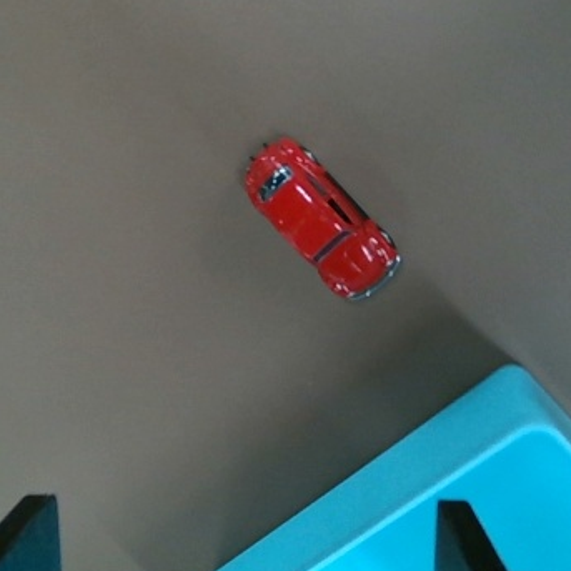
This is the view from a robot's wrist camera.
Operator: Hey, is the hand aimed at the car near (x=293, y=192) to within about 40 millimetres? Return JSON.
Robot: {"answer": false}
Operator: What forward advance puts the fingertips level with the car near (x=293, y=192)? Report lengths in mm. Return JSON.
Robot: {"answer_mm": 226}
